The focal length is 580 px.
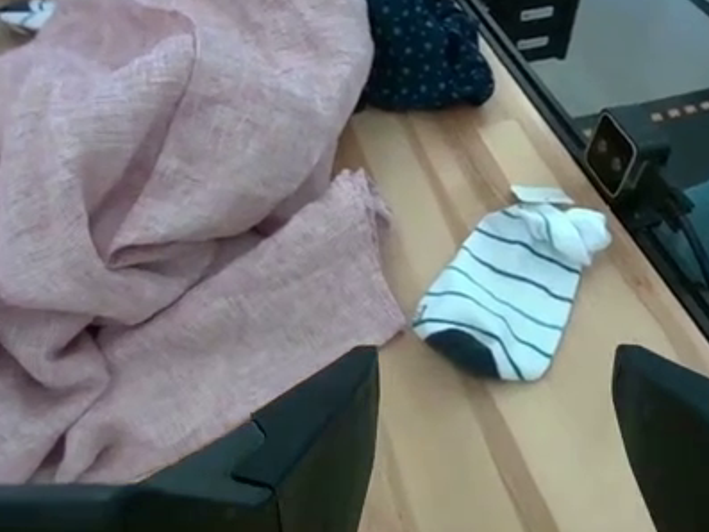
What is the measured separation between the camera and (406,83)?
0.423 m

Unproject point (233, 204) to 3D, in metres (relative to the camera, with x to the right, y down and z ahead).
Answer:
(-0.056, -0.029, 0.288)

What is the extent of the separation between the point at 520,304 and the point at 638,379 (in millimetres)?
228

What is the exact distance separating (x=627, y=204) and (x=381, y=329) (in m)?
0.180

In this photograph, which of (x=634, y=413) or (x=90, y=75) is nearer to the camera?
(x=634, y=413)

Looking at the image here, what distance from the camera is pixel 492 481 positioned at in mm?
258

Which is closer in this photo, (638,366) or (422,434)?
(638,366)

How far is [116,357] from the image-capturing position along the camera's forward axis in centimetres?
28.5

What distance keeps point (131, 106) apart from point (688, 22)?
7.440ft

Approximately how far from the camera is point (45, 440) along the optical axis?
26.8 centimetres

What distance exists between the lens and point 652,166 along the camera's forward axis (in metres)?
0.324

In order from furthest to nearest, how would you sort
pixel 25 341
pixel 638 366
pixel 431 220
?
pixel 431 220 > pixel 25 341 > pixel 638 366

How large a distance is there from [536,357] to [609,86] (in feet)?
5.650

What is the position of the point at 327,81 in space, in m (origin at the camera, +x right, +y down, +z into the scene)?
(-0.014, -0.104, 0.334)

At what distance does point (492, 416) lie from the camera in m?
0.277

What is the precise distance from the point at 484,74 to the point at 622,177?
0.450ft

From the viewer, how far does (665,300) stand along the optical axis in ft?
1.015

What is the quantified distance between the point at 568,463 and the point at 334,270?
15.1 cm

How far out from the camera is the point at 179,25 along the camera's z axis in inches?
11.41

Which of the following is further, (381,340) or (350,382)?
(381,340)

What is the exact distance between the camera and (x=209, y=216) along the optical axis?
28.2 cm

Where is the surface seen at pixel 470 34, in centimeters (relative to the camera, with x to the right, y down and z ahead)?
(8.9, -17.6, 43.3)

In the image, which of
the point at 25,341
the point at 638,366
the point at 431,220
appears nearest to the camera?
the point at 638,366
